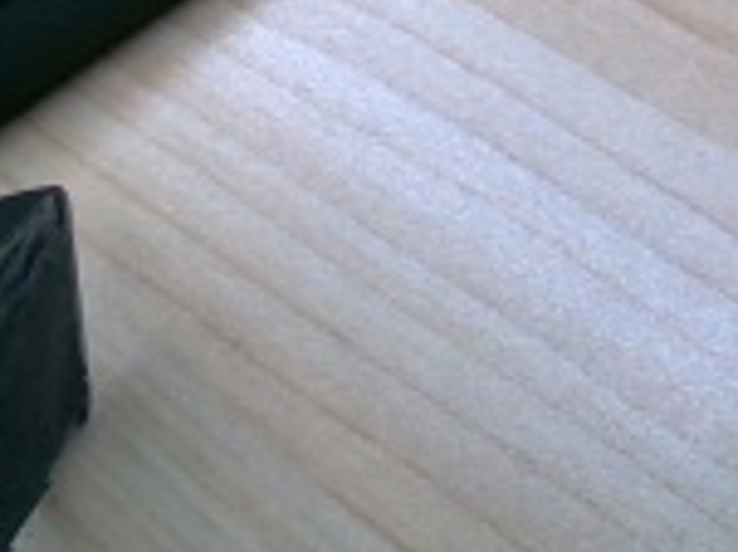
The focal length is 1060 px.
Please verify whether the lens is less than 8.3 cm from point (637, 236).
No.

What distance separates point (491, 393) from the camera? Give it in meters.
0.105

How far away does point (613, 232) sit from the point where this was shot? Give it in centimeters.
11.1

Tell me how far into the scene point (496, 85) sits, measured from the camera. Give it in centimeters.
11.9

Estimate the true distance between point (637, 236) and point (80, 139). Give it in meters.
0.061

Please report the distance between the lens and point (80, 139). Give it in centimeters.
11.7

